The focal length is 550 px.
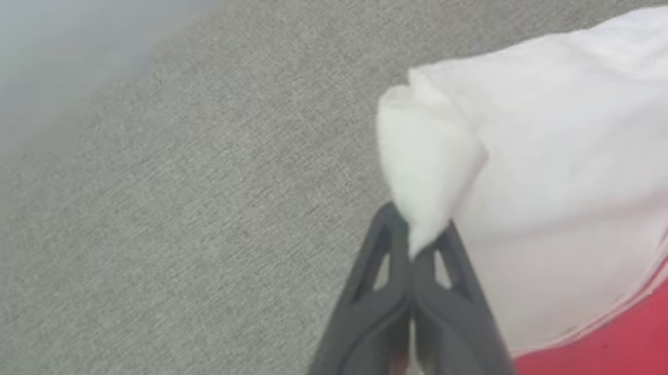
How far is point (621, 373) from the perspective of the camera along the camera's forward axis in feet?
0.615

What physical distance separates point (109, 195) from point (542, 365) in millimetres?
220

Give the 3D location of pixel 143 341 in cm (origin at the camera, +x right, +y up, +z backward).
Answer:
(-8.0, -6.6, -25.4)

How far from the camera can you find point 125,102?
0.321m

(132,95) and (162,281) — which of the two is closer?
(162,281)

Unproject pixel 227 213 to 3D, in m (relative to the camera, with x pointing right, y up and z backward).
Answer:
(-0.047, -0.012, -0.265)

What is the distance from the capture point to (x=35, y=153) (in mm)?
327

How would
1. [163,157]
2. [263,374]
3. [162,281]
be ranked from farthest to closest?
[163,157] → [162,281] → [263,374]

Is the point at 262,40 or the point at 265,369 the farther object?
the point at 262,40

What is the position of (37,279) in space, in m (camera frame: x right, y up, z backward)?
(-0.139, -0.043, -0.287)

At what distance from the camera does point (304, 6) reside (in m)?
0.306

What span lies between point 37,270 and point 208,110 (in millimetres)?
111

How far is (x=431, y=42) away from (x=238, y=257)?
5.38 inches

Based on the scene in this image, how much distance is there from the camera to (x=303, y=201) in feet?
0.833

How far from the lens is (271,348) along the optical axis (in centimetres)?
23.3

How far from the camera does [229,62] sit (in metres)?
0.307

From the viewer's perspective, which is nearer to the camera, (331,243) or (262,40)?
(331,243)

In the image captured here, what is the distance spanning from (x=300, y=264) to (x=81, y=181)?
0.134 meters

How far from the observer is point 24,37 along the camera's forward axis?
448 millimetres

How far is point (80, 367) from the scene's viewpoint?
0.259 metres

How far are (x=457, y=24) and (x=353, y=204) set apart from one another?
0.105m

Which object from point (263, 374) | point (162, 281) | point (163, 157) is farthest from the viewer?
point (163, 157)

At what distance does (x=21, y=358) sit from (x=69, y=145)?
112mm
